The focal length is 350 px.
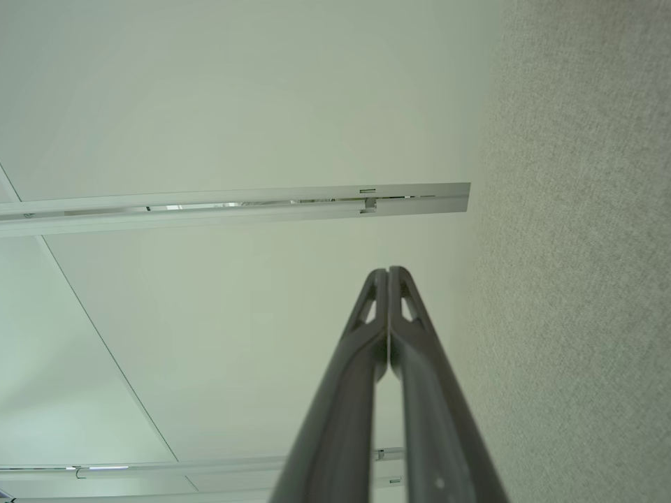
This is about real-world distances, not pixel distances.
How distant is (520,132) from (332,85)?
0.491 metres

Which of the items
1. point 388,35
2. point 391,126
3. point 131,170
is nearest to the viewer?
point 388,35

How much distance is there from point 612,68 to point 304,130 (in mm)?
612

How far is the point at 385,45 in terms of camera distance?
2.025 feet

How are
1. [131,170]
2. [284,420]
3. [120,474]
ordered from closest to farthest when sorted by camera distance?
[131,170], [284,420], [120,474]

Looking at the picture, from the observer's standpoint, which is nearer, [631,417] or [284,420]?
[631,417]

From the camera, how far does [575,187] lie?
0.183 metres

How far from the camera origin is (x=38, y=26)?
64.8cm

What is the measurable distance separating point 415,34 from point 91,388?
1315 millimetres

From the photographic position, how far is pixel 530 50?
23.1cm

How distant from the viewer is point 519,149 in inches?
9.84

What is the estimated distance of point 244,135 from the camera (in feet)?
2.378

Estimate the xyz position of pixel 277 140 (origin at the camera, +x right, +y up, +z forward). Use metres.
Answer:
(-0.116, 0.228, 0.724)

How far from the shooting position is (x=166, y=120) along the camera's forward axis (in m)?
0.721

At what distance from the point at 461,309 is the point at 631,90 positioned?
32.5cm

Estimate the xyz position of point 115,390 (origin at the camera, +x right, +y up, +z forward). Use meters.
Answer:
(-0.676, -0.430, 1.136)

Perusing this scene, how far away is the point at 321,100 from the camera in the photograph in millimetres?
678

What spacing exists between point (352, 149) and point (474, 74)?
10.91 inches

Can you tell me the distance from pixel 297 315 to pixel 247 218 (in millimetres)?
305

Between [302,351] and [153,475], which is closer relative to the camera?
[302,351]

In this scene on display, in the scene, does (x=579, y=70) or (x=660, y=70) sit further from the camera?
(x=579, y=70)

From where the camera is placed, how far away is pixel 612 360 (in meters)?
0.158

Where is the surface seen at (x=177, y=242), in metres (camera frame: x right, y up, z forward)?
(-0.369, 0.020, 0.864)
